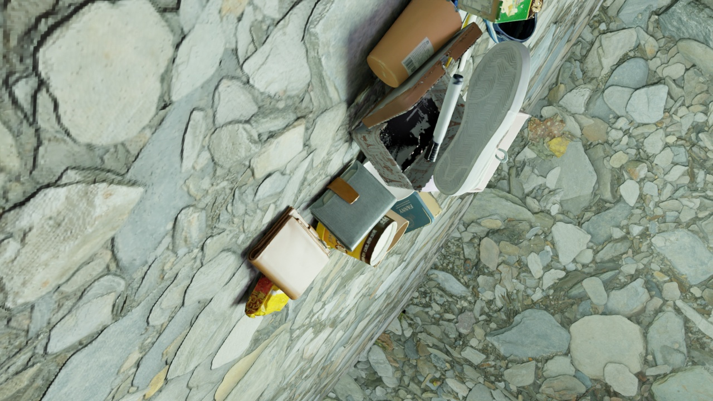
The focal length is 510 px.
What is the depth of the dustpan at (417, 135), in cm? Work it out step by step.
Edge pixels: (379, 136), (509, 147)
Real size parallel to the image plane ≈ 26.2 cm
Size in the image = √((509 − 379)² + (147 − 136)²) = 130 px
Depth = focal length × real size ÷ size in the image = 510 × 26.2 ÷ 130 = 102.8 cm
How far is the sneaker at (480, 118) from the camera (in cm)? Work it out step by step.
Edge pixels: (516, 41), (454, 195)
Real size parallel to the image plane ≈ 24.6 cm
Size in the image = √((516 − 454)² + (195 − 41)²) = 166 px
Depth = focal length × real size ÷ size in the image = 510 × 24.6 ÷ 166 = 75.6 cm
